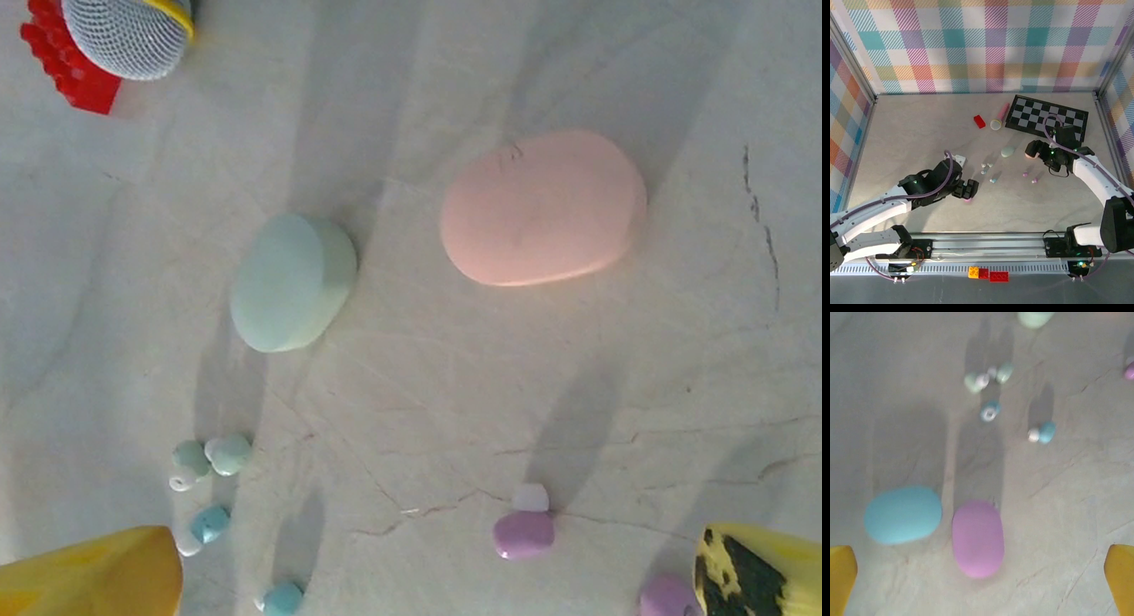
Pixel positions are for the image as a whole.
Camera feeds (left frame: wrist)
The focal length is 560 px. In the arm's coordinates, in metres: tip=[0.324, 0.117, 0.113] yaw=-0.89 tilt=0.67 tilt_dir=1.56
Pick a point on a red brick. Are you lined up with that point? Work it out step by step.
Red brick: at (70, 64)
Where the gripper would land if lowered vertically: (600, 437)
Error right in the picture ~ -0.269 m
Error up in the picture ~ 0.175 m
Picture right, in the arm's axes = (cos(yaw), sin(yaw)) = (cos(-0.89), sin(-0.89)) = (0.629, -0.777)
Picture up, in the arm's axes = (-sin(yaw), cos(yaw)) = (0.777, 0.629)
Move = error right * picture right + error up * picture up = -0.269 * (0.629, -0.777) + 0.175 * (0.777, 0.629) = (-0.033, 0.319) m
Target = tip + move = (0.324, 0.117) + (-0.033, 0.319) = (0.291, 0.436) m
Distance to move = sqrt((-0.033)**2 + 0.319**2) = 0.321 m
Lined up (within 0.02 m)? 0.321 >= 0.02, so no
